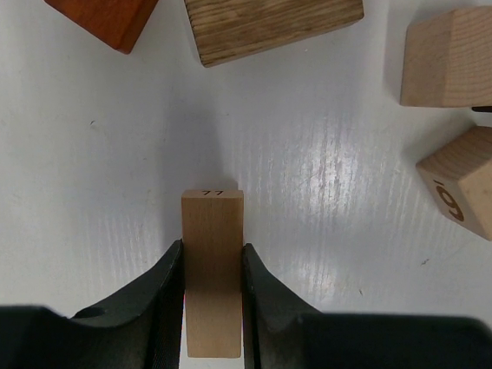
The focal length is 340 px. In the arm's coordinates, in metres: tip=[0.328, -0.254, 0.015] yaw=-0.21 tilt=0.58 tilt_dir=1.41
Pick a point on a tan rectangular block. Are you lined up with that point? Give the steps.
Tan rectangular block: pixel (213, 216)
Going straight down, the gripper lands at: (215, 250)
Gap right in the picture ≈ 0.000 m
Gap up in the picture ≈ 0.019 m
Picture right, in the arm's axes = (cos(yaw), sin(yaw)) = (cos(-0.21), sin(-0.21)) = (0.978, -0.208)
Picture up, in the arm's axes = (-sin(yaw), cos(yaw)) = (0.208, 0.978)
Move = gap right · picture right + gap up · picture up = 0.000 · (0.978, -0.208) + 0.019 · (0.208, 0.978) = (0.004, 0.019) m
New position = tip + move = (0.328, -0.254) + (0.004, 0.019) = (0.332, -0.235) m
Distance to move = √(0.004² + 0.019²) = 0.019 m
Lined up (within 0.02 m)? 0.019 < 0.02, so yes
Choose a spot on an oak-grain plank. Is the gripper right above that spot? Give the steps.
Oak-grain plank: pixel (273, 25)
Going straight down, the gripper lands at: (215, 250)
Gap right in the picture ≈ 0.021 m
Gap up in the picture ≈ 0.088 m
Picture right, in the arm's axes = (cos(yaw), sin(yaw)) = (cos(-0.21), sin(-0.21)) = (0.978, -0.208)
Picture up, in the arm's axes = (-sin(yaw), cos(yaw)) = (0.208, 0.978)
Move = gap right · picture right + gap up · picture up = 0.021 · (0.978, -0.208) + 0.088 · (0.208, 0.978) = (0.039, 0.082) m
New position = tip + move = (0.328, -0.254) + (0.039, 0.082) = (0.367, -0.172) m
Distance to move = √(0.039² + 0.082²) = 0.091 m
Lined up (within 0.02 m)? 0.091 ≥ 0.02, so no
